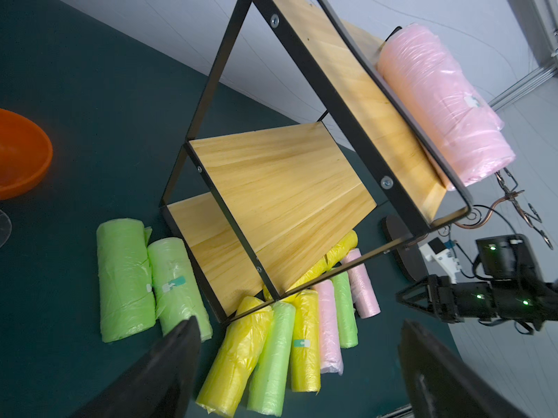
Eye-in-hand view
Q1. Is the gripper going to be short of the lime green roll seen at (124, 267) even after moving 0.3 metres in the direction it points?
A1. nope

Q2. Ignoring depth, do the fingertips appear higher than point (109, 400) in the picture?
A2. Yep.

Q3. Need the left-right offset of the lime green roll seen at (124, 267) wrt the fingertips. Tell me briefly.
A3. Just about 0.215 metres to the left.

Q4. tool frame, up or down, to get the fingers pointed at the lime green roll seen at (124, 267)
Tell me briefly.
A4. Shift down.

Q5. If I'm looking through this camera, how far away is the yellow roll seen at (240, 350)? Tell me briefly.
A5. Maybe 0.318 metres.

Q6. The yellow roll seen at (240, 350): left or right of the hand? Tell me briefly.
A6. Easy: left.

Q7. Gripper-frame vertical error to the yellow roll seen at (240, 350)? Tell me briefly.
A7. 0.224 metres down in the wrist view.

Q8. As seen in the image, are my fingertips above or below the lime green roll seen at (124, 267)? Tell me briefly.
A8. In the image, the fingertips are below the lime green roll seen at (124, 267).

